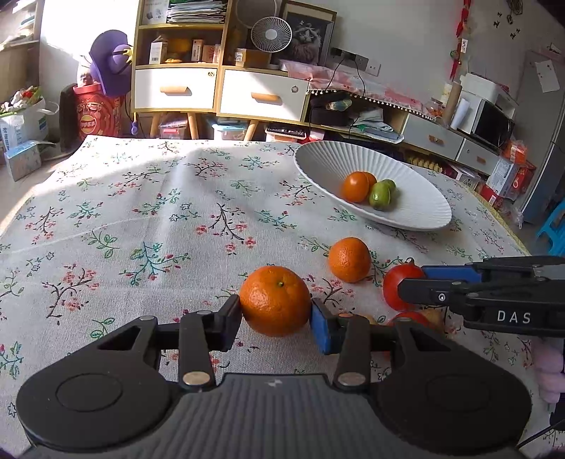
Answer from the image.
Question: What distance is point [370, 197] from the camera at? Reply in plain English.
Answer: Point [370, 197] lies at roughly 290 millimeters from the camera.

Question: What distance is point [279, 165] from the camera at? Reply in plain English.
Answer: Point [279, 165] lies at roughly 340 millimeters from the camera.

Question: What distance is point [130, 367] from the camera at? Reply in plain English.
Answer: Point [130, 367] lies at roughly 59 millimeters from the camera.

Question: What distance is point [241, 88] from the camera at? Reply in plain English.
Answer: Point [241, 88] lies at roughly 926 millimeters from the camera.

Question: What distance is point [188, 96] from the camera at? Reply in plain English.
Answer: Point [188, 96] lies at roughly 916 millimeters from the camera.

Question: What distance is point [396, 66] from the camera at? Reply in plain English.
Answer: Point [396, 66] lies at roughly 1116 millimeters from the camera.

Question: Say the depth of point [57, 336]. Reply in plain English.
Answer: Looking through the camera, point [57, 336] is about 120 millimeters away.

